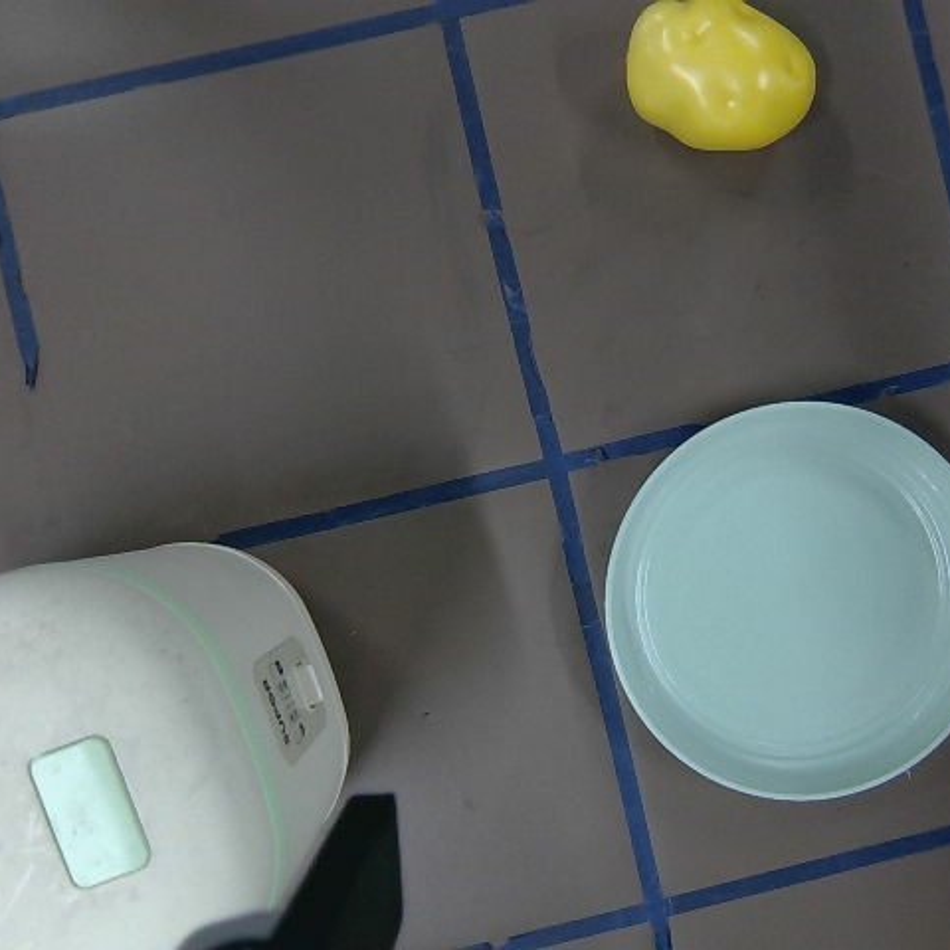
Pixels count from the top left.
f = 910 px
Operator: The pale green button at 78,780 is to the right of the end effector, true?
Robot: no
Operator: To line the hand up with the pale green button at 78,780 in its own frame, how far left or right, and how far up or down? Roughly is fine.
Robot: left 18 cm and down 5 cm
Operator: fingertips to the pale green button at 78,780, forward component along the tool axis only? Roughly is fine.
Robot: 12 cm
